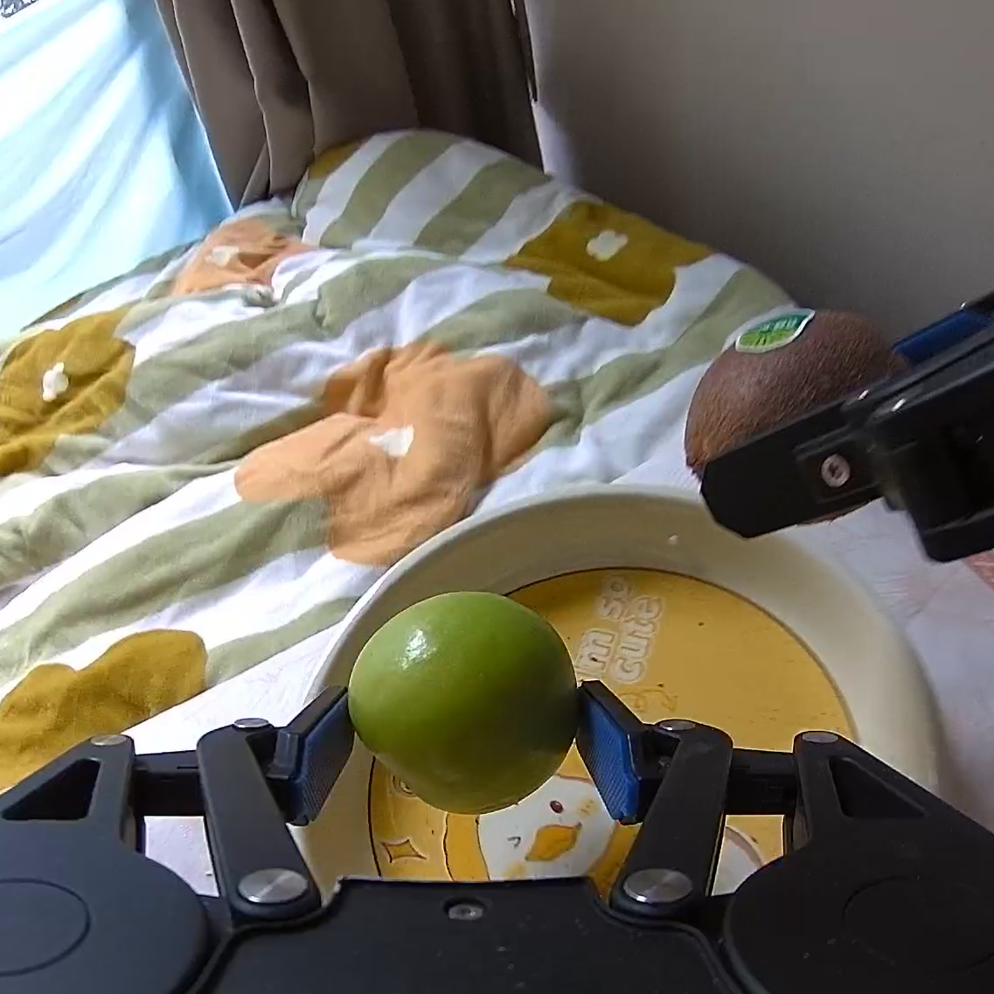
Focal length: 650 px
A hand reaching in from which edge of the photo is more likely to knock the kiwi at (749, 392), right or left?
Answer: right
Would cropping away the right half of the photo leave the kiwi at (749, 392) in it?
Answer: no
